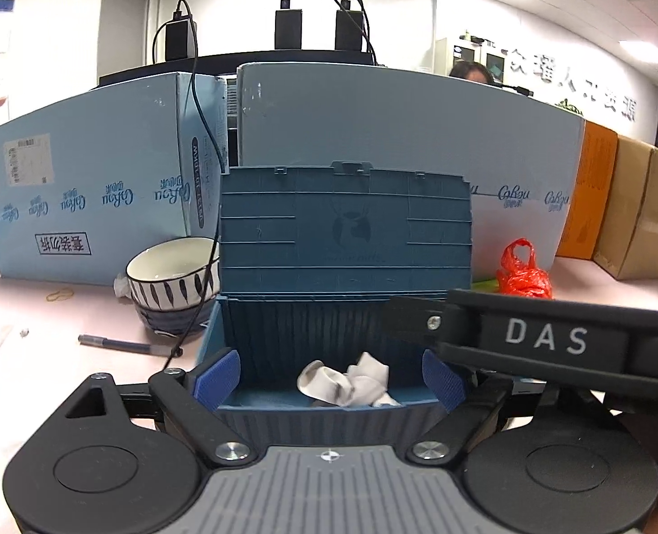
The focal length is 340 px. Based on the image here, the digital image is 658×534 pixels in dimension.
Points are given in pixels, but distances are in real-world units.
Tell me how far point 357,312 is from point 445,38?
4.047 metres

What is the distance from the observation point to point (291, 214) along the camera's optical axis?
0.259 meters

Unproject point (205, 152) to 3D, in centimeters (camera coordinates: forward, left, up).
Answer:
(40.5, 16.3, 15.2)

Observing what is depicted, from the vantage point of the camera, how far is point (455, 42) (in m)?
3.000

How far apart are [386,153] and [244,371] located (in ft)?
0.903

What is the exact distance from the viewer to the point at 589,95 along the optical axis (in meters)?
3.328

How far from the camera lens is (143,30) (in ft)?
8.978

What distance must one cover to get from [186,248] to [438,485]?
0.391 m

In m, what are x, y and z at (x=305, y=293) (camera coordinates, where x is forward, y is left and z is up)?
(0.262, 0.018, -0.021)

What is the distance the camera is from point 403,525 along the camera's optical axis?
0.040 metres

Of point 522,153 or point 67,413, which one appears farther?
point 522,153

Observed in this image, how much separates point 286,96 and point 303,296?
0.217 m

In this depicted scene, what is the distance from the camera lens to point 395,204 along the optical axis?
26.5cm

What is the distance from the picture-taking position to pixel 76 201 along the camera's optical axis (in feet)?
1.199

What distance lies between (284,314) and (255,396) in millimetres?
86

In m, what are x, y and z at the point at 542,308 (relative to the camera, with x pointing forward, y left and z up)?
(0.068, -0.051, -0.010)

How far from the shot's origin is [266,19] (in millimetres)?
3108

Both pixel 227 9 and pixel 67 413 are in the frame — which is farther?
pixel 227 9

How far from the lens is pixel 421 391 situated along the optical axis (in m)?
0.291

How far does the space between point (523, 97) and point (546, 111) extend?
0.045m

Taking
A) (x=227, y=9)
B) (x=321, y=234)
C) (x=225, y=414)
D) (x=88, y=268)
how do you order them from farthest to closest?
(x=227, y=9) > (x=88, y=268) > (x=321, y=234) > (x=225, y=414)

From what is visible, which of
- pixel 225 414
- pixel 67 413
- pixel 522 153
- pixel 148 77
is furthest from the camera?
pixel 522 153

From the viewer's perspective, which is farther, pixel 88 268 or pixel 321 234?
pixel 88 268
